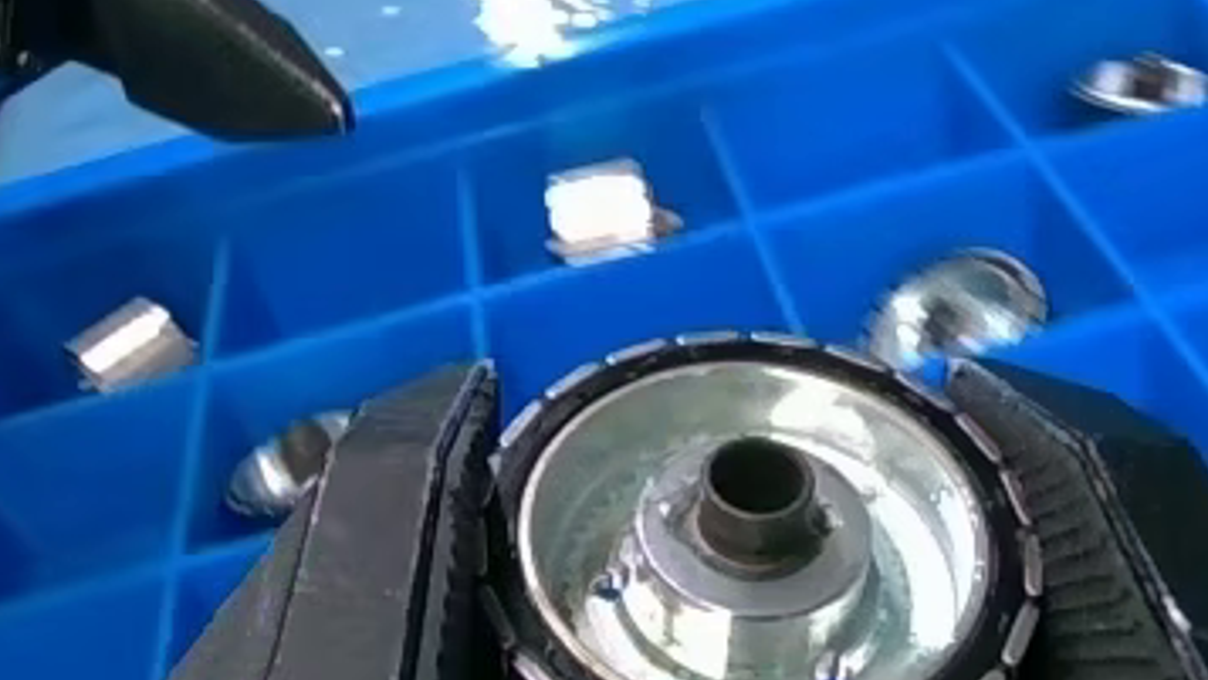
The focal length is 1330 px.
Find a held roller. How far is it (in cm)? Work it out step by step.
Pixel: (749, 641)
Endpoints: (499, 637), (1030, 637)
Size in the image = 1030 − 499 = 531 px
Real size ≈ 3.1 cm
Distance = focal length × real size ÷ size in the image = 1330 × 3.1 ÷ 531 = 7.8 cm
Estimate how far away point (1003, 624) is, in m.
0.076
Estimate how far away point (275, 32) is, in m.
0.201
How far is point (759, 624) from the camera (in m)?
0.074
